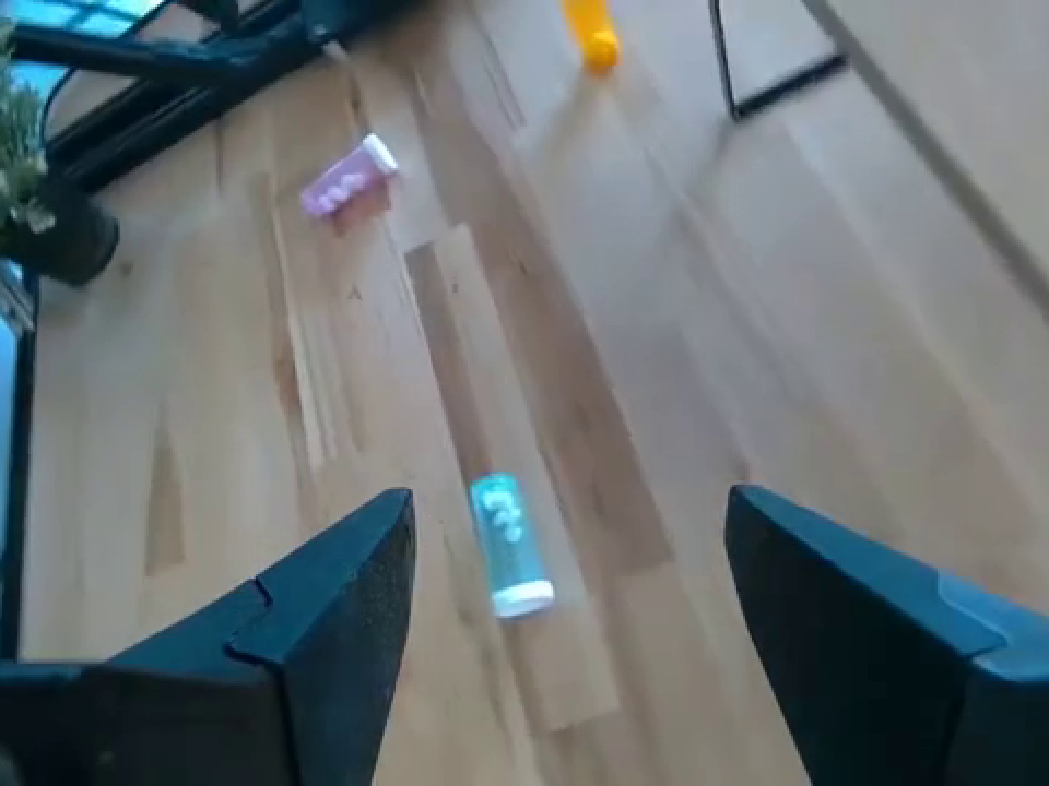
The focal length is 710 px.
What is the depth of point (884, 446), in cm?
29.6
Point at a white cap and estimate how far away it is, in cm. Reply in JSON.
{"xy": [523, 599], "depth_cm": 31.7}
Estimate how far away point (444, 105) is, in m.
0.468
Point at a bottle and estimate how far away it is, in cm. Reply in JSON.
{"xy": [604, 51], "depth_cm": 42.2}
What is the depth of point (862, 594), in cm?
7.2
